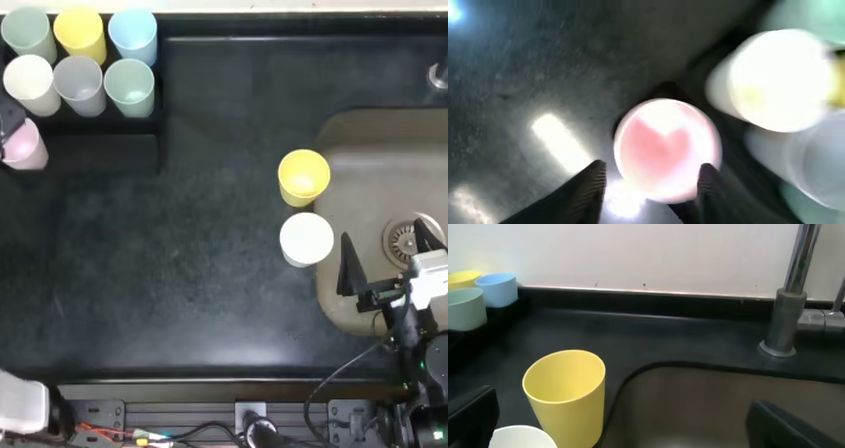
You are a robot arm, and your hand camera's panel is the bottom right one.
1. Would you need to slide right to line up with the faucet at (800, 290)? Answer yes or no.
yes
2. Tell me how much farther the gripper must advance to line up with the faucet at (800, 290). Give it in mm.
269 mm
